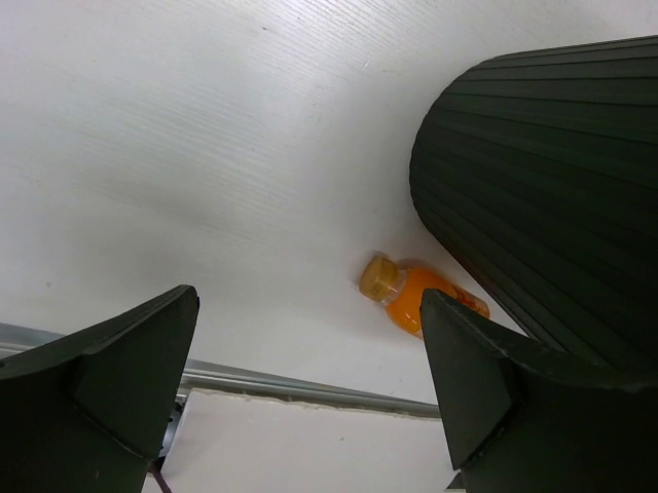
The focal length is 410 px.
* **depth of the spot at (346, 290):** 40 centimetres
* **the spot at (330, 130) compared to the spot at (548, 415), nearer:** the spot at (548, 415)
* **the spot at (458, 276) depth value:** 43 centimetres
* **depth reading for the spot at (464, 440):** 10 centimetres
